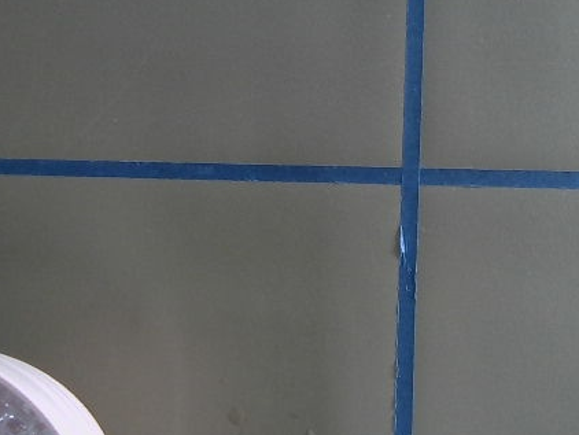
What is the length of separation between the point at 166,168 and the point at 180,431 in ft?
0.507

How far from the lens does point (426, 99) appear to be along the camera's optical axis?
365 millimetres

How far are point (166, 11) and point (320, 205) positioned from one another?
0.496 ft

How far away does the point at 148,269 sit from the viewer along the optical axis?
386 millimetres

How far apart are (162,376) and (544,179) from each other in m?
0.249

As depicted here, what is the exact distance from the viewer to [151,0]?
0.392m

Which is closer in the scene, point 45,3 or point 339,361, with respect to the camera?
point 339,361

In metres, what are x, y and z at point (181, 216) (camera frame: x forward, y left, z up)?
(0.384, 0.064, 0.001)

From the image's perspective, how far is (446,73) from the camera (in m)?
0.363

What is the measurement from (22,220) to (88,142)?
62 mm

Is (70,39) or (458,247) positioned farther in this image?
(70,39)

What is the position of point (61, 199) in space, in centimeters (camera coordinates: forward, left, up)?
(39.6, 13.8, 1.1)

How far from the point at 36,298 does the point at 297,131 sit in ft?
0.610

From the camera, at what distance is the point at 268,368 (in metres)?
0.373

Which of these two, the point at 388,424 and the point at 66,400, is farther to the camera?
the point at 388,424

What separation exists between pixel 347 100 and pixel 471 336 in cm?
15.4

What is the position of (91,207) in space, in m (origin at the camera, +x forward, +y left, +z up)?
(0.393, 0.119, 0.006)

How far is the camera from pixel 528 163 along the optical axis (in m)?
0.354

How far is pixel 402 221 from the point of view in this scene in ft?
1.195

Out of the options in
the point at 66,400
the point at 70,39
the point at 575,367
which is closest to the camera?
the point at 66,400

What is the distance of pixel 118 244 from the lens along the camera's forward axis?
1.277 ft

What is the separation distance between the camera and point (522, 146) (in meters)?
0.355

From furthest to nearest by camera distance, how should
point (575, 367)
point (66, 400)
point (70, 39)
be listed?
point (70, 39) > point (575, 367) > point (66, 400)
